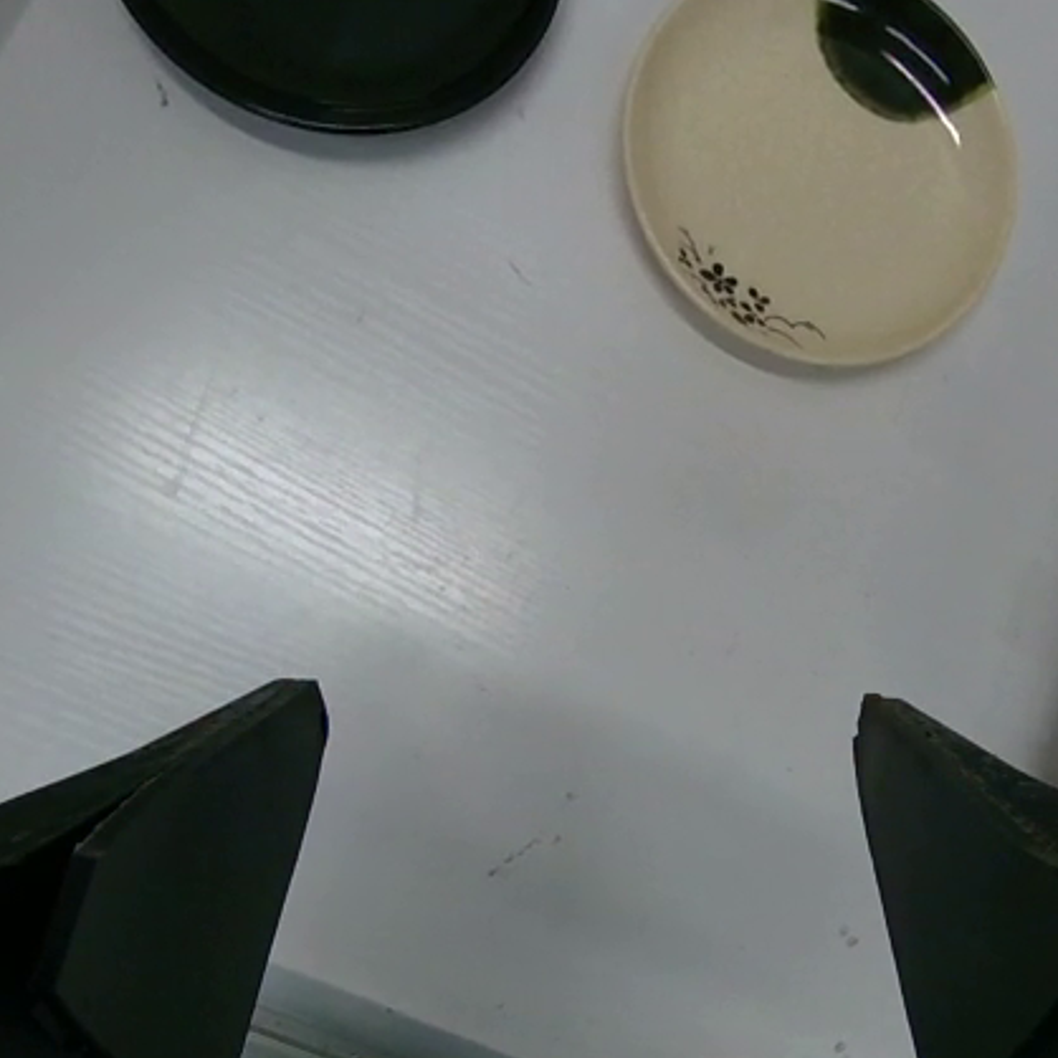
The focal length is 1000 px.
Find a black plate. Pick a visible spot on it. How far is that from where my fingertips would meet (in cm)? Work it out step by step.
Where the fingertips would meet: pixel (582, 710), depth ≈ 14.9 cm
Black plate: pixel (337, 21), depth ≈ 32.7 cm
Forward = object depth − fingertip depth = 32.7 − 14.9 = 17.8 cm
Right of the fingertips ≈ -8.8 cm
Down from the fingertips ≈ -20.9 cm
Distance = √(forward² + right² + down²) = √(17.8² + (-8.8)² + (-20.9)²) = 28.8 cm
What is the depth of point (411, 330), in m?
0.335
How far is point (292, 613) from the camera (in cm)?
32.5
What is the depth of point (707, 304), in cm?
34.2
